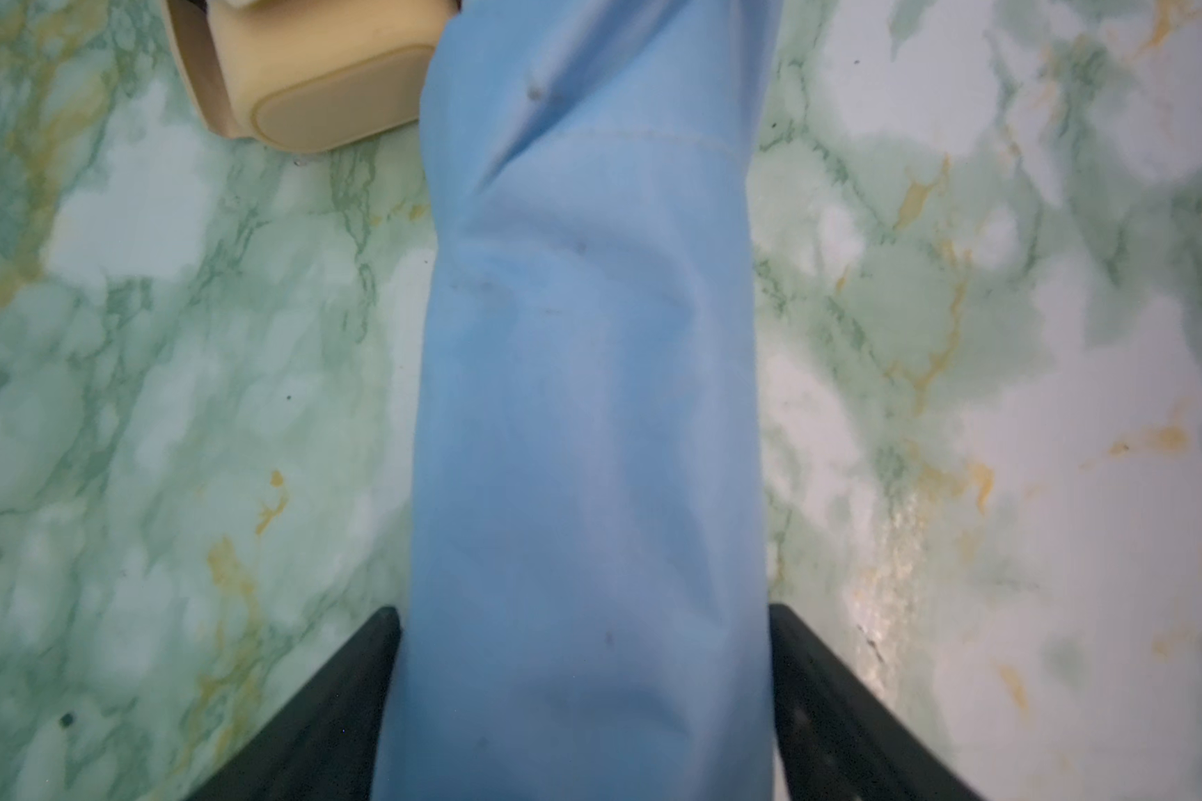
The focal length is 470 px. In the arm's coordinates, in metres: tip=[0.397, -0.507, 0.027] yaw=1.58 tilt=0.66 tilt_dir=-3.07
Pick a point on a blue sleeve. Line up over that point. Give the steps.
Blue sleeve: pixel (580, 296)
Spot straight below the gripper: (574, 618)
Gap right in the picture ≈ 0.003 m
Gap up in the picture ≈ 0.056 m
Picture right, in the arm's axes = (cos(yaw), sin(yaw)) = (cos(1.58), sin(1.58)) = (-0.009, 1.000)
Picture up, in the arm's axes = (-sin(yaw), cos(yaw)) = (-1.000, -0.009)
Move = gap right × picture right + gap up × picture up = 0.003 × (-0.009, 1.000) + 0.056 × (-1.000, -0.009) = (-0.056, 0.002) m
Target = tip + move = (0.397, -0.507) + (-0.056, 0.002) = (0.341, -0.505) m
Distance to move = √((-0.056)² + 0.002²) = 0.056 m
Lined up before moving (within 0.02 m)? 0.056 ≥ 0.02, so no
